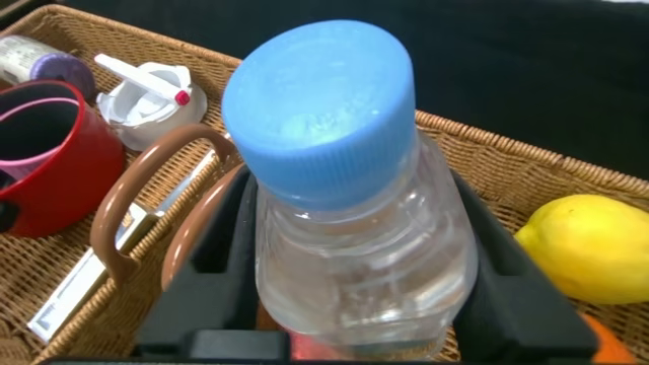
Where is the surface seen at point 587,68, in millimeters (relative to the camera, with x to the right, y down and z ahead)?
(280, -125, 344)

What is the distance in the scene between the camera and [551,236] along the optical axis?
197mm

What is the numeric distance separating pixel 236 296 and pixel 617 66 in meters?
0.445

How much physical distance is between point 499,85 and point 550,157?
16.2 cm

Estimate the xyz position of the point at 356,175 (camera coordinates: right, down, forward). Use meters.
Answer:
(0.008, -0.002, 0.074)

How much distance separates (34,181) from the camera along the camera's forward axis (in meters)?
0.261

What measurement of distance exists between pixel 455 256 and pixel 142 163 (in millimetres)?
166

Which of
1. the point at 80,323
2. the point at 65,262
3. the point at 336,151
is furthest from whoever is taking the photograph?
the point at 65,262

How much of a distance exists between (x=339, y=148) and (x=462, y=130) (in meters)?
0.201

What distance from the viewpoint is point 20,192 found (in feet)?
0.847

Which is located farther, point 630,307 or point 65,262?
point 65,262

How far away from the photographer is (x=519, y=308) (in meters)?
0.080

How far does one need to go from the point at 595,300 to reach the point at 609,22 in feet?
1.063

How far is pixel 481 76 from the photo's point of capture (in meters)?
0.358

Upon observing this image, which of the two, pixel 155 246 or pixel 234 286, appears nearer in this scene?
pixel 234 286

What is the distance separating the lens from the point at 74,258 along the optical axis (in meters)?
0.295

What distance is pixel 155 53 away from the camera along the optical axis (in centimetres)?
37.6

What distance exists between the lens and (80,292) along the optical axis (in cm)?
20.6

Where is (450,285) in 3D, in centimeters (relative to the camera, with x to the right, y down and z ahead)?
(3.4, 2.7, 8.8)

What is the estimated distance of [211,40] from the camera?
46.2 centimetres

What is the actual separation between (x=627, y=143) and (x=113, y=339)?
0.449 meters

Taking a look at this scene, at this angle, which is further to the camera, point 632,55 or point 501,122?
point 632,55

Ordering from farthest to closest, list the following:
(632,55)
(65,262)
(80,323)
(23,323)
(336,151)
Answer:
(632,55) > (65,262) > (23,323) > (80,323) > (336,151)
